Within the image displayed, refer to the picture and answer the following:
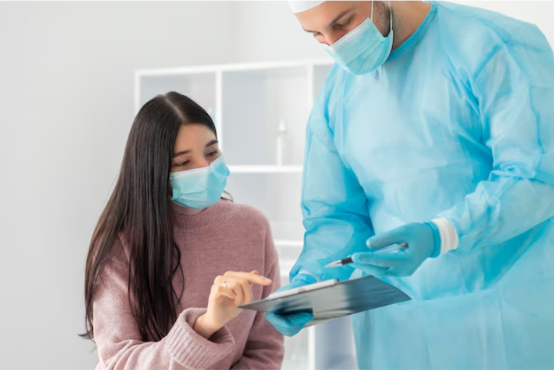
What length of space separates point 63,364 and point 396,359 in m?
1.61

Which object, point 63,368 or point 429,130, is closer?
point 429,130

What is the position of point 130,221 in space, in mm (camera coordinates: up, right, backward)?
(-91, -362, -1588)

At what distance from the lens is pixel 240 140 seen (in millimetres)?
2676

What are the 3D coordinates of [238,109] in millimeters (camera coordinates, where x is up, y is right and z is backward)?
(312, -157, -2650)

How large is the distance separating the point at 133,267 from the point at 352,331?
0.54 metres

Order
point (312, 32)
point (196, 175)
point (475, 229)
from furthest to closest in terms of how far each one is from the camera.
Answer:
point (196, 175) > point (312, 32) > point (475, 229)

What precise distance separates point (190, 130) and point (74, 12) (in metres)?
1.16

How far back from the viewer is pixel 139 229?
156cm

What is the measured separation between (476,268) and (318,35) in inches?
19.4

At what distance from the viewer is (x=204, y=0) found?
3025mm

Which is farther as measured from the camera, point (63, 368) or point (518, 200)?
point (63, 368)

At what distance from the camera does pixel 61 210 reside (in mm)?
2422

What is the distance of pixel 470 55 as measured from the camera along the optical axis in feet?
3.51

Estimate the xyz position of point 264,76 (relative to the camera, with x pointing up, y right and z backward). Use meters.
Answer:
(0.46, -0.05, -2.74)

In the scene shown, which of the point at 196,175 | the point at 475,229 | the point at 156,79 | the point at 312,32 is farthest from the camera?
the point at 156,79

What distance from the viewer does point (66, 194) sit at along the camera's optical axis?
8.02 feet

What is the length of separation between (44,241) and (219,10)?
4.60 feet

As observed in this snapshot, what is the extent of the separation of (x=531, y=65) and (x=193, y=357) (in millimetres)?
852

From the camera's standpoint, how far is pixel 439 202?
1126 mm

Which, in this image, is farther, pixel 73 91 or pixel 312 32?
pixel 73 91

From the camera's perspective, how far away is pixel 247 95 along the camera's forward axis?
2682 millimetres

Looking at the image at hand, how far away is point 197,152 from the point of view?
157 centimetres
